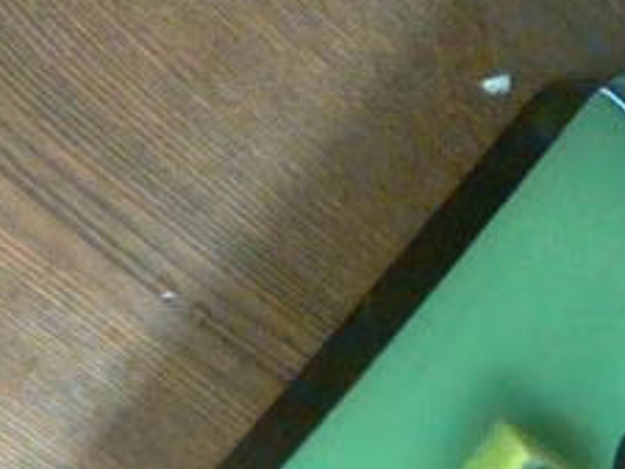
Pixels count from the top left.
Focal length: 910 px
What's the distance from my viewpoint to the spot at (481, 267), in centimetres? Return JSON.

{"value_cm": 31.6}

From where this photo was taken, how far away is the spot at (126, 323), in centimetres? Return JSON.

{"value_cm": 29.0}

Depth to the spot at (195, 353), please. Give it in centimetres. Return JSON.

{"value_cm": 29.9}

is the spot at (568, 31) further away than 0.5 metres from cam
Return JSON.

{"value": false}

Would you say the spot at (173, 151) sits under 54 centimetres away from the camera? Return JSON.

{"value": true}

